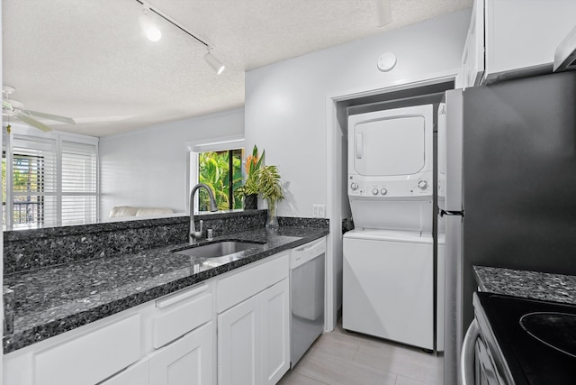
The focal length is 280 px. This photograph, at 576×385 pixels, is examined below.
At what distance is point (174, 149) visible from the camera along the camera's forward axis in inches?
195

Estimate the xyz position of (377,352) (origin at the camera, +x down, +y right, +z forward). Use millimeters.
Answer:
(1196, 672, 2135)

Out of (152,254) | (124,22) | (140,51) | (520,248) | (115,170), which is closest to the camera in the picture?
(520,248)

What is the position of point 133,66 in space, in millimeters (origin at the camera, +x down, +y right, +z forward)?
(-1271, -1557, 2869)

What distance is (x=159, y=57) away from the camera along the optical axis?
2.69m

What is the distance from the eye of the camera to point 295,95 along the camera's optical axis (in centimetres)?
263

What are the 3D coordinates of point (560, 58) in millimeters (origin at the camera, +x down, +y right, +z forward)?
(-395, 802, 838)

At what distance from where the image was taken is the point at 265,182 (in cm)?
257

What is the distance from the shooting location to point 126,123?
5.02m

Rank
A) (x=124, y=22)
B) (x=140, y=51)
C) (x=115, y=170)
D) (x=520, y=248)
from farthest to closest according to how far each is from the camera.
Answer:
(x=115, y=170), (x=140, y=51), (x=124, y=22), (x=520, y=248)

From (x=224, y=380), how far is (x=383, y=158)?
6.25 feet

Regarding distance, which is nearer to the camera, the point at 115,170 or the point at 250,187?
the point at 250,187

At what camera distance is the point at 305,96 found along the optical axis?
258 cm

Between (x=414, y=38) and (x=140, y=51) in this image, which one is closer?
(x=414, y=38)

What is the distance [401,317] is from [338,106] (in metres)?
1.83

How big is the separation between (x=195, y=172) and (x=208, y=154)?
38 centimetres

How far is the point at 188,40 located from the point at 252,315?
2216 millimetres

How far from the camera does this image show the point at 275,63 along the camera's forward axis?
2746 millimetres

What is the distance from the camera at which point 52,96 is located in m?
3.71

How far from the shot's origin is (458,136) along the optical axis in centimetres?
134

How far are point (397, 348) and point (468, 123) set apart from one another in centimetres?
175

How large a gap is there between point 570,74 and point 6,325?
6.59ft

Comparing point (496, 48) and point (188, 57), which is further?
point (188, 57)
